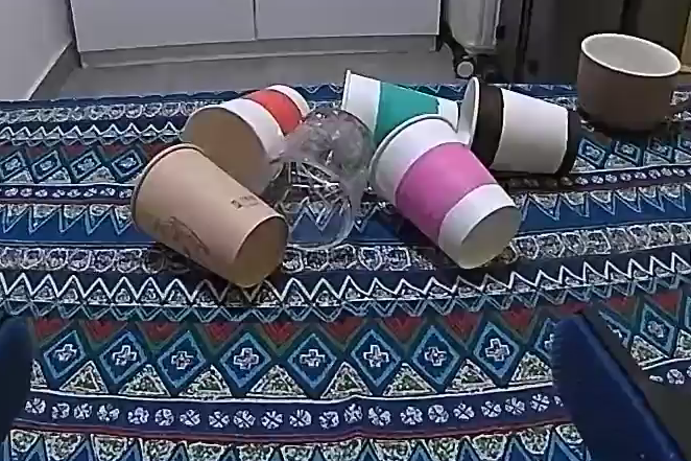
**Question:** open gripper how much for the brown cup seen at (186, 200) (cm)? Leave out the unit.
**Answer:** 5.6

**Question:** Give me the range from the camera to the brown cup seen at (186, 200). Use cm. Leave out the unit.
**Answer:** 39.5

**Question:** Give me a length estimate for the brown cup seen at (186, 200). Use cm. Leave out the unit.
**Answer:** 10.4

